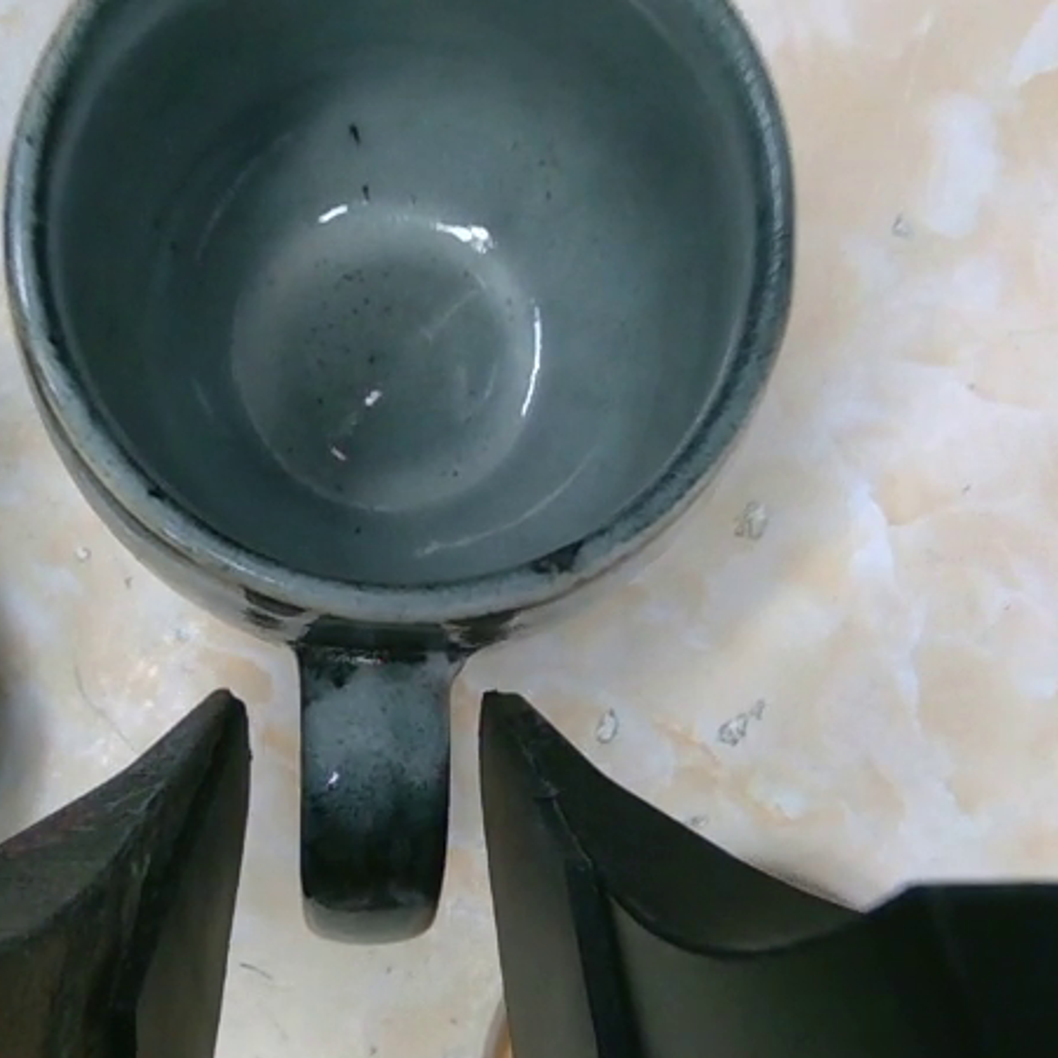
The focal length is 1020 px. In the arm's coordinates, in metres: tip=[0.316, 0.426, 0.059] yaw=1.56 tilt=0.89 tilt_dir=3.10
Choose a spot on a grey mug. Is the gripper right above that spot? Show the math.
Grey mug: pixel (399, 221)
Spot straight below the gripper: (370, 709)
Offset right in the image ≈ 0.003 m
Offset up in the image ≈ 0.068 m
Image right, in the arm's axes = (cos(yaw), sin(yaw)) = (cos(1.56), sin(1.56)) = (0.011, 1.000)
Image up, in the arm's axes = (-sin(yaw), cos(yaw)) = (-1.000, 0.011)
Move = offset right · image right + offset up · image up = 0.003 · (0.011, 1.000) + 0.068 · (-1.000, 0.011) = (-0.068, 0.004) m
Goal = tip + move = (0.316, 0.426) + (-0.068, 0.004) = (0.248, 0.430) m
Distance to move = √((-0.068)² + 0.004²) = 0.068 m
Lined up (within 0.02 m)? 0.068 ≥ 0.02, so no
